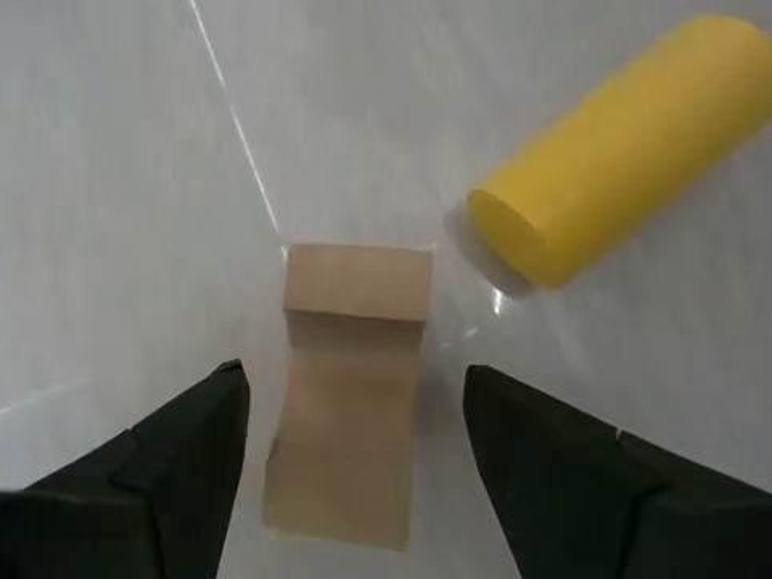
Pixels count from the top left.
If the yellow cylinder at pixel (629, 145) tows the tan block at pixel (353, 362) behind it, which way is the pair heading in the image, right or left?
Answer:
right
Someone behind the camera has a finger on the tan block at pixel (353, 362). Should I tell them to slide it left or right to reach the yellow cylinder at pixel (629, 145)?
Answer:
right
